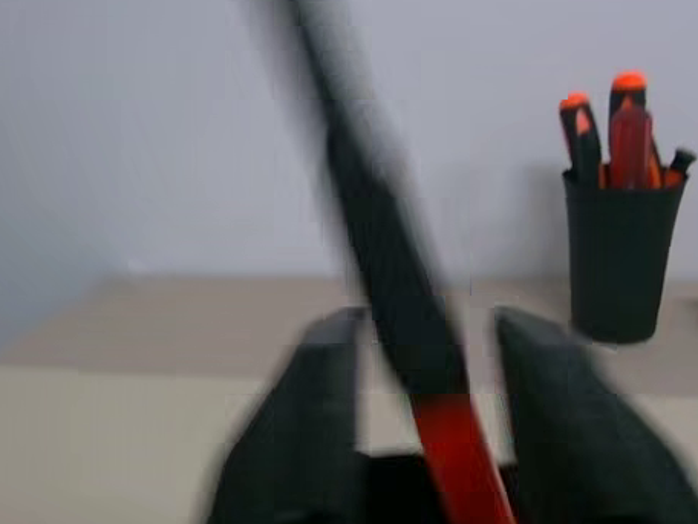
Based on this photo, what's the distance between the point at (x=654, y=210) and the point at (x=469, y=449) in centimetres? Return JSON.
Answer:
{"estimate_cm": 35.3}
Please tell me whether the point at (x=400, y=218) or the point at (x=556, y=428) is farther from the camera. Return JSON.
Answer:
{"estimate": "point at (x=400, y=218)"}
Say how far the point at (x=400, y=218) is from the point at (x=556, y=428). In centimetres, please. Return JSON.
Answer:
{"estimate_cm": 4.6}
